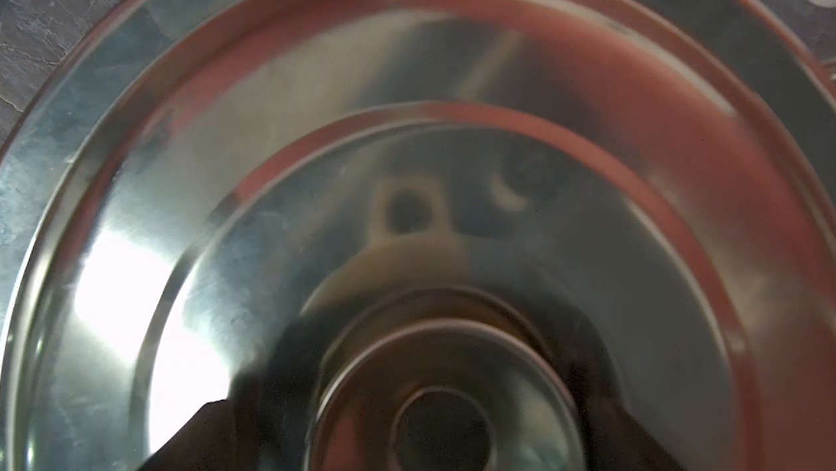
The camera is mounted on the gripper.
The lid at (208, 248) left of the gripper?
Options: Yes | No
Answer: Yes
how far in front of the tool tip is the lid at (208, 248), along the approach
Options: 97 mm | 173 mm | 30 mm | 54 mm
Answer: 30 mm
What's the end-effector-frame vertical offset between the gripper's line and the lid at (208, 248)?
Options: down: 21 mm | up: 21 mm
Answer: up: 21 mm
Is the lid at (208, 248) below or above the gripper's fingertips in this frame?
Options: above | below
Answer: above
